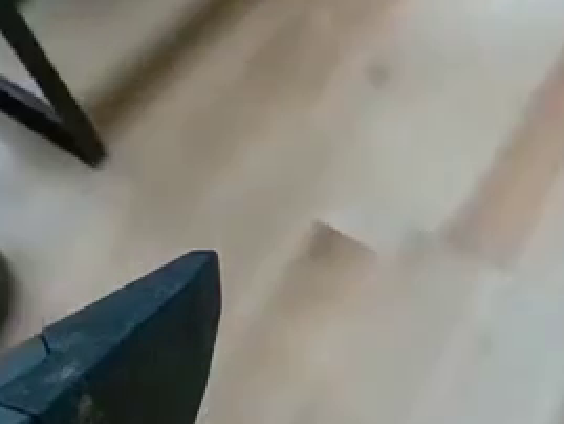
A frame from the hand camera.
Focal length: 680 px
distance the spot at pixel (550, 158) and the spot at pixel (277, 273)
(in cm) Return JSON.
Answer: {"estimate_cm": 14.8}
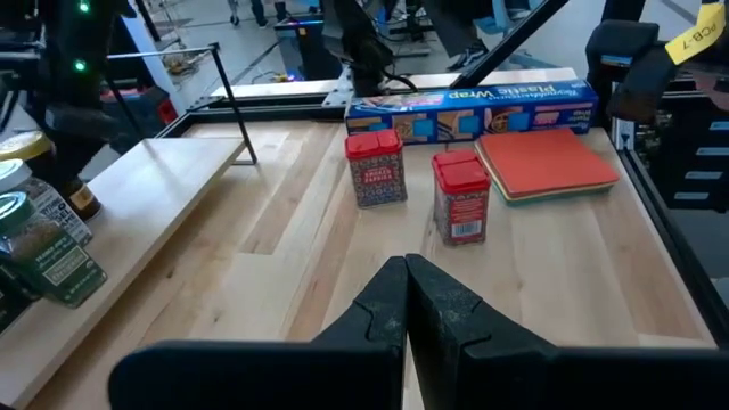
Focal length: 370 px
distance the spot at pixel (191, 120) and the spot at pixel (246, 295)
(in cm) Return JSON.
Answer: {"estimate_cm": 49.2}
